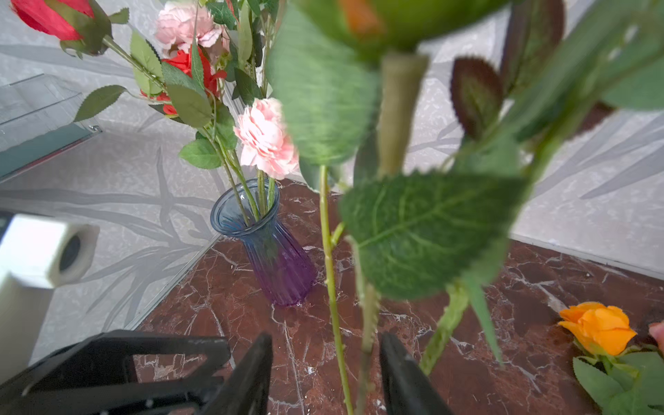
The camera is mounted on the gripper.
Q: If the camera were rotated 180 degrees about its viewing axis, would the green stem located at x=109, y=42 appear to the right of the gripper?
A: yes
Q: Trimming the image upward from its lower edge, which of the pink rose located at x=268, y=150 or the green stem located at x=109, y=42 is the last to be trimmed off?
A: the green stem
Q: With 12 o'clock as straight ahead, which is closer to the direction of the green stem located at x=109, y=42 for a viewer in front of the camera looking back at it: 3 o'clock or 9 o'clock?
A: 3 o'clock
